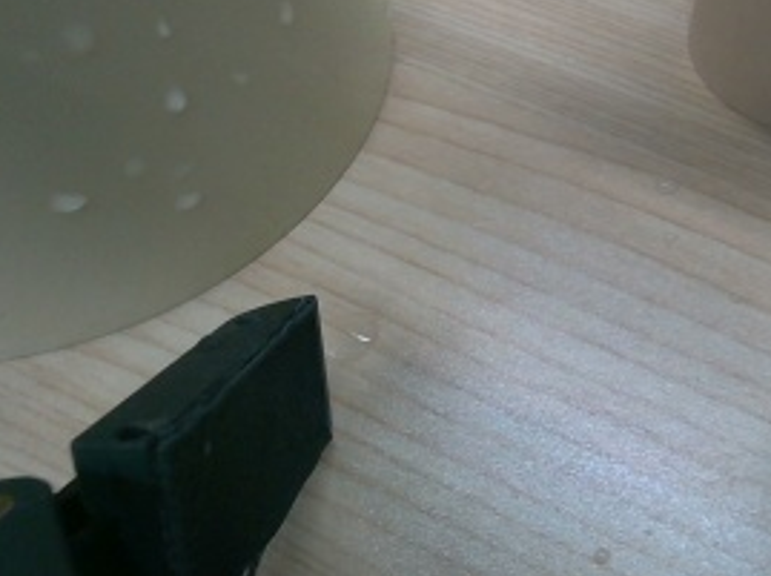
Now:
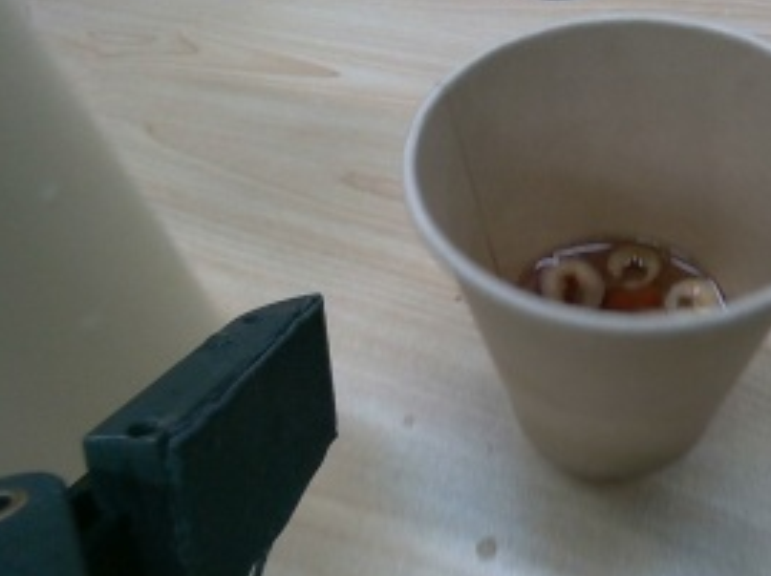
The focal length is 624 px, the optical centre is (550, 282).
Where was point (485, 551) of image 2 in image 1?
[663, 186]
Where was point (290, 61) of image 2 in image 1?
out of view
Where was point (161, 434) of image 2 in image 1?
on the gripper
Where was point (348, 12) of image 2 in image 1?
out of view
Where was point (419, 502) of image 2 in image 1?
[586, 134]
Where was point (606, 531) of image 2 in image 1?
out of view
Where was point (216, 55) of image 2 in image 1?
out of view
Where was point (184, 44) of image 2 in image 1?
out of view
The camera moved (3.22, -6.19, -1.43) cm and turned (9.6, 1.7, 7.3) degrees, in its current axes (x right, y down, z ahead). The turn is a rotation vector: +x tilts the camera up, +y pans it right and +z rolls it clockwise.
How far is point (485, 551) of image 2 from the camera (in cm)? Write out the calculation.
Match in image 1: (663, 186)
Lens distortion: small
With the camera's turn undone = (663, 186) rotated by (-9.6, -1.7, -7.3) degrees = (636, 279)
Shift in y = 279 − 551 = -272 px
Pixels from centre = 279 − 282 = -3 px
Depth = (focal length × move down − pixels from centre × move ahead) / shift = (624 × (-6.19) − (-3) × (-1.43)) / (-272) = (-3862.56 − 4.29) / (-272) = -3866.85 / (-272) = 14.2 cm
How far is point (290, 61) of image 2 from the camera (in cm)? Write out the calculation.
Match in image 1: out of view, so can't triangulate
Depth by eye ≈ 26.3 cm
